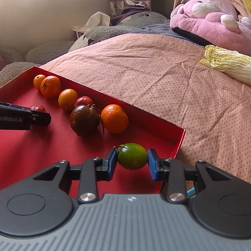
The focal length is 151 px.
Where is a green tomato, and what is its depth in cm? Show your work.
Location: (132, 155)
Opposite edges: (132, 143), (132, 170)
Apparent span = 170 - 143 = 27 px
Real span: about 2.5 cm
Depth = focal length * real span / apparent span = 151 * 2.5 / 27 = 14.0 cm
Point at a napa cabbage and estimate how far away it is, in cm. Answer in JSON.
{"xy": [237, 68], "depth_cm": 30.1}
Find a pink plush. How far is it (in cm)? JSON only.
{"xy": [213, 18], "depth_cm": 39.0}
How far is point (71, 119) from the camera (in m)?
0.186
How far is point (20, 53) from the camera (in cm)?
81.2
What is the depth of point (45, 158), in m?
0.171
